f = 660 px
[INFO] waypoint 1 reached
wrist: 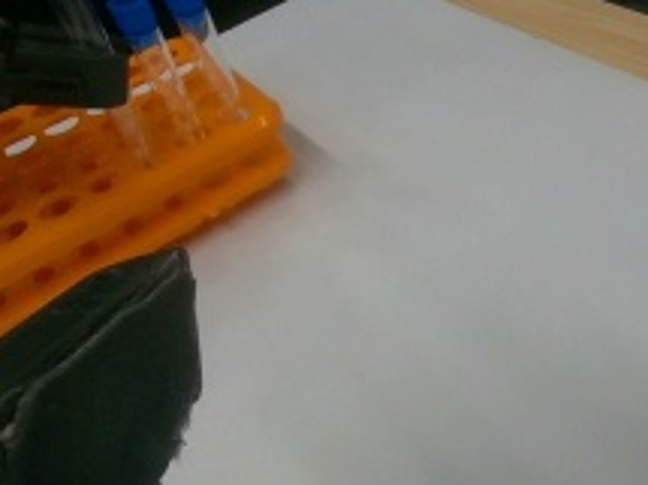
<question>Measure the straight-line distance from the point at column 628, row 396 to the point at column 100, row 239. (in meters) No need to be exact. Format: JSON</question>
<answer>{"result_m": 0.24}</answer>
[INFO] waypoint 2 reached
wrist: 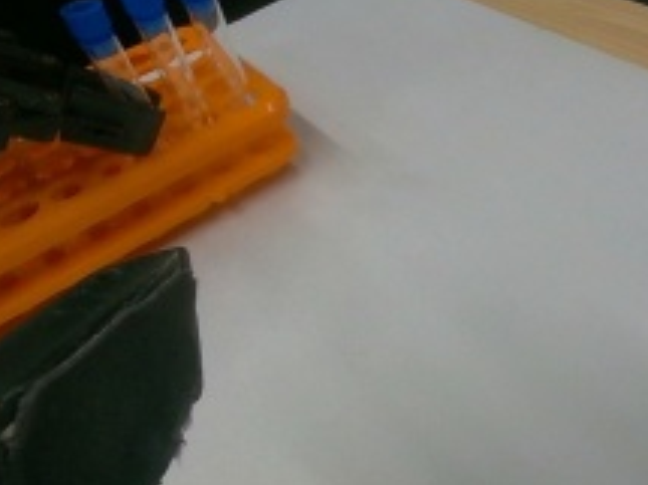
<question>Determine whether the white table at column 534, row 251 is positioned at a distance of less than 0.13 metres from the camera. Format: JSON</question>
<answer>{"result": false}</answer>
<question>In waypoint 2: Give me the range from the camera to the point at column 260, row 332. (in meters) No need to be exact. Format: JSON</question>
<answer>{"result_m": 0.30}</answer>
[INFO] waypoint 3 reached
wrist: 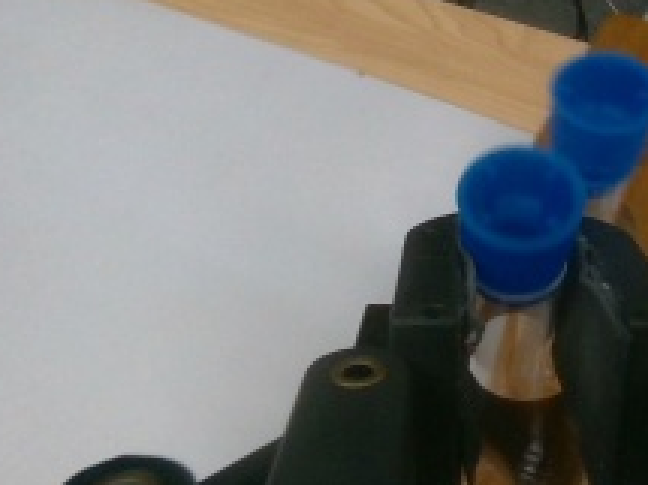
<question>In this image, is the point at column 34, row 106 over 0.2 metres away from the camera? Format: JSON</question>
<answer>{"result": true}</answer>
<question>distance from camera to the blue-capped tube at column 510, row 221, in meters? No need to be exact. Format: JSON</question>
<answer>{"result_m": 0.08}</answer>
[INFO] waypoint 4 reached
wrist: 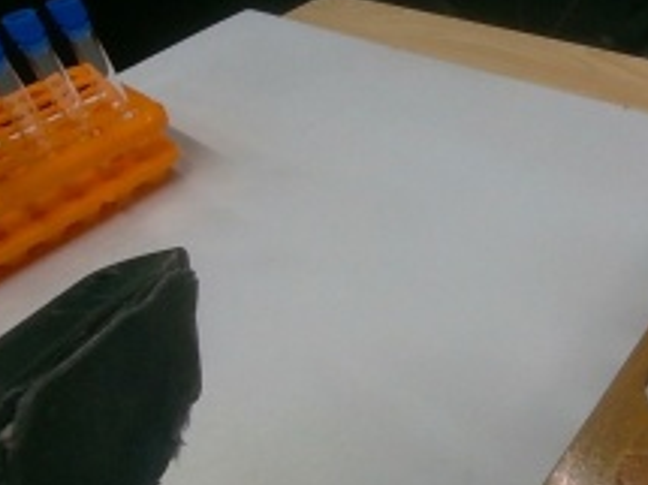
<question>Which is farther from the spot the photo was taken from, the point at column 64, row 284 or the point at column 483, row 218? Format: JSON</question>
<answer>{"result": "point at column 64, row 284"}</answer>
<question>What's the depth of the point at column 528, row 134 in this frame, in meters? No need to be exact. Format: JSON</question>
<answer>{"result_m": 0.38}</answer>
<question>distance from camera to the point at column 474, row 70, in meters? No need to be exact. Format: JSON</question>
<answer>{"result_m": 0.45}</answer>
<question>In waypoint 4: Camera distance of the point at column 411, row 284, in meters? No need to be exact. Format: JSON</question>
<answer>{"result_m": 0.31}</answer>
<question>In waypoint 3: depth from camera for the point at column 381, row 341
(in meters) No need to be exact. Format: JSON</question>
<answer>{"result_m": 0.08}</answer>
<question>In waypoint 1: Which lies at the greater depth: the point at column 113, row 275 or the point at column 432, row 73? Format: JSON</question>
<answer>{"result": "point at column 432, row 73"}</answer>
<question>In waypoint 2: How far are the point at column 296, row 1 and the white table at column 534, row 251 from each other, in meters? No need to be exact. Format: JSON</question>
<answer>{"result_m": 0.33}</answer>
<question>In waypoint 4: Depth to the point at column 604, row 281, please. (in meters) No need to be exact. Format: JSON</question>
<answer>{"result_m": 0.28}</answer>
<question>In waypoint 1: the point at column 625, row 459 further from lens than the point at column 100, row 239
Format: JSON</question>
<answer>{"result": false}</answer>
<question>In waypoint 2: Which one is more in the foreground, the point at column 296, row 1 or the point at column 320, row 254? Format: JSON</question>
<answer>{"result": "point at column 320, row 254"}</answer>
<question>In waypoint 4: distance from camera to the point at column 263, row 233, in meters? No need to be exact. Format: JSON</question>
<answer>{"result_m": 0.37}</answer>
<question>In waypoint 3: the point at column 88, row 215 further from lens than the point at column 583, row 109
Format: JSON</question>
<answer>{"result": true}</answer>
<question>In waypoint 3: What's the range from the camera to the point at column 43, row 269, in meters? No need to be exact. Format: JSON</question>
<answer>{"result_m": 0.26}</answer>
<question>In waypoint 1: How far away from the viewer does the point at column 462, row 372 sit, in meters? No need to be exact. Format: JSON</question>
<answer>{"result_m": 0.26}</answer>
